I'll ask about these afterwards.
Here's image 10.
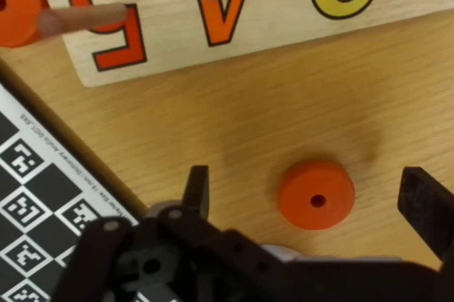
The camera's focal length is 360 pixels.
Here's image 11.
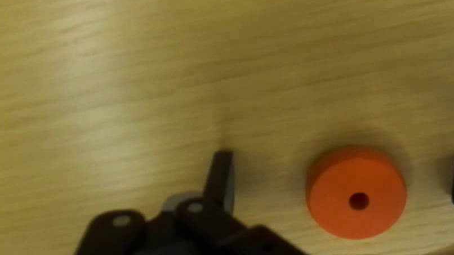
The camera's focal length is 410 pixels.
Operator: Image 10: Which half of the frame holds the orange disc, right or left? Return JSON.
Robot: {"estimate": "right"}
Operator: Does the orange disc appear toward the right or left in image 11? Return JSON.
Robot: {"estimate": "right"}
